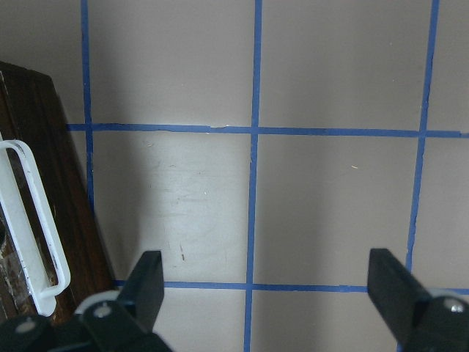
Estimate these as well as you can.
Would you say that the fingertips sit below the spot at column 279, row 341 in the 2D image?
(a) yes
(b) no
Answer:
b
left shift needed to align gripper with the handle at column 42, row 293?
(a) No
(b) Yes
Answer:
b
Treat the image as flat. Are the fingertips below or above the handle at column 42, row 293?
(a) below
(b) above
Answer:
b
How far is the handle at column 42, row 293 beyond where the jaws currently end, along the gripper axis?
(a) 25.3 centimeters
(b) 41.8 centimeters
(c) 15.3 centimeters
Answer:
c
